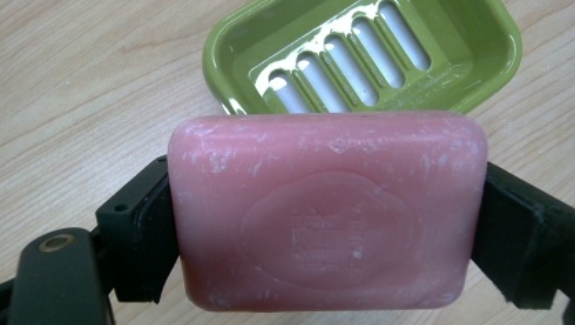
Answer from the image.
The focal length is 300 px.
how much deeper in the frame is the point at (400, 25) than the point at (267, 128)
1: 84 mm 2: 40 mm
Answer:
1: 84 mm
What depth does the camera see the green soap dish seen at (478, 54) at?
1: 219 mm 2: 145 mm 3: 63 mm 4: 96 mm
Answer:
2: 145 mm
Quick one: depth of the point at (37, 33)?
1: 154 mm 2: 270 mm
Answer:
1: 154 mm
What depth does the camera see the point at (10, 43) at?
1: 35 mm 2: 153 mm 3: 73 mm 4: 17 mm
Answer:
2: 153 mm
